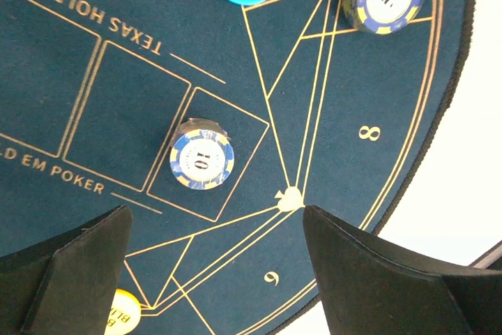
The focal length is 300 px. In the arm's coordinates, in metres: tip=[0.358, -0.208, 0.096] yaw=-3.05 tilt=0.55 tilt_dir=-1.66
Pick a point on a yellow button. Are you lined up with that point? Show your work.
Yellow button: at (126, 308)
Spot straight below the gripper: (211, 176)
Gap right in the picture ≈ -0.072 m
Gap up in the picture ≈ -0.131 m
Picture right, in the arm's axes = (cos(yaw), sin(yaw)) = (cos(-3.05), sin(-3.05)) = (-0.996, -0.091)
Picture up, in the arm's axes = (-sin(yaw), cos(yaw)) = (0.091, -0.996)
Move = gap right · picture right + gap up · picture up = -0.072 · (-0.996, -0.091) + (-0.131) · (0.091, -0.996) = (0.060, 0.137) m
Goal = tip + move = (0.358, -0.208) + (0.060, 0.137) = (0.418, -0.071) m
Distance to move = √(0.060² + 0.137²) = 0.150 m
Lined up (within 0.02 m)? 0.150 ≥ 0.02, so no
